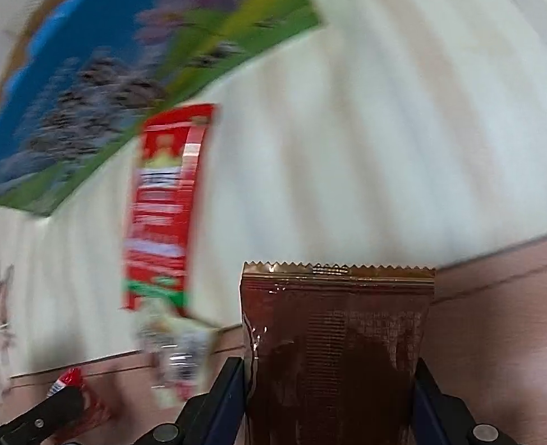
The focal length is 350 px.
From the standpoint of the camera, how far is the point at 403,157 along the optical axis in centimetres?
14.4

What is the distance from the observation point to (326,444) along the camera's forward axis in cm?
9.0

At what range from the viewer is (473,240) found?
12.1 cm

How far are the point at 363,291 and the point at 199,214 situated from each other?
4.95 inches

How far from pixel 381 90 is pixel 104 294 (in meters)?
0.234

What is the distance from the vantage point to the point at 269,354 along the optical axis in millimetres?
100

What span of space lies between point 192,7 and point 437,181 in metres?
0.143

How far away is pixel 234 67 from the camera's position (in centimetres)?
19.3

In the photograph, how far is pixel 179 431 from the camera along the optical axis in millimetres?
71

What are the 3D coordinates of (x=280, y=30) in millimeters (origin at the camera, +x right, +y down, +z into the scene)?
(0, -107, 171)

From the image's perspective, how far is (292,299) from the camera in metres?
0.100

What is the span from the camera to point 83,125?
0.203 m

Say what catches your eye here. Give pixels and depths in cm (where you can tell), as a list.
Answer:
- long red packet (164, 209)
- flat brown packet (332, 384): 9.5 cm
- pale packet (175, 350): 19.2 cm
- blue box (142, 58): 16.8 cm

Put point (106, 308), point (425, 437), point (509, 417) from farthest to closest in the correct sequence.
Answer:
point (106, 308)
point (509, 417)
point (425, 437)

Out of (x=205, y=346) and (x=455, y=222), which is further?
(x=205, y=346)

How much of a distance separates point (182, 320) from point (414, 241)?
13.5cm

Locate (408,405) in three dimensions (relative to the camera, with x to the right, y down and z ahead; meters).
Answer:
(0.041, 0.056, 0.089)

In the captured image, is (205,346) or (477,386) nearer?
(477,386)
